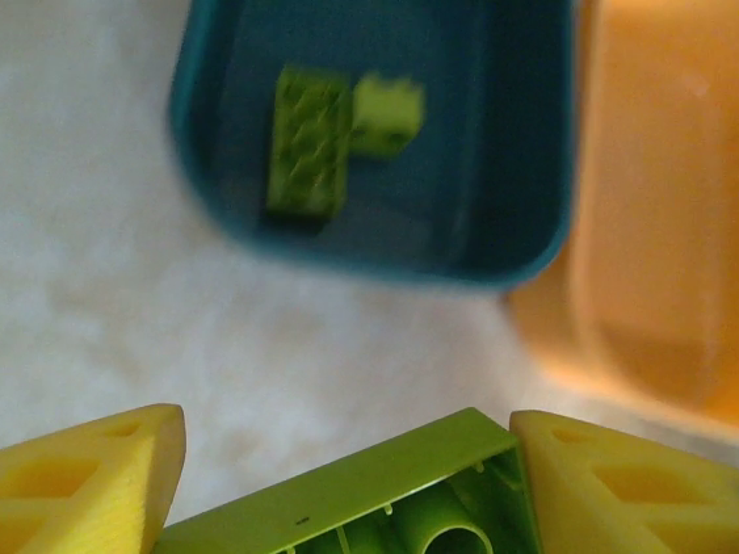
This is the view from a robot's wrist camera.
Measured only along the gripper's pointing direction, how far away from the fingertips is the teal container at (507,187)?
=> Approx. 16.9 cm
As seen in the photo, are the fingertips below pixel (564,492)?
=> No
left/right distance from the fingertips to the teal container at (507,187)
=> Right 7.9 cm
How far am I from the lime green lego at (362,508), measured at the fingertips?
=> Approx. 2.0 cm
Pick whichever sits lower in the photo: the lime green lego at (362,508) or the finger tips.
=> The lime green lego at (362,508)
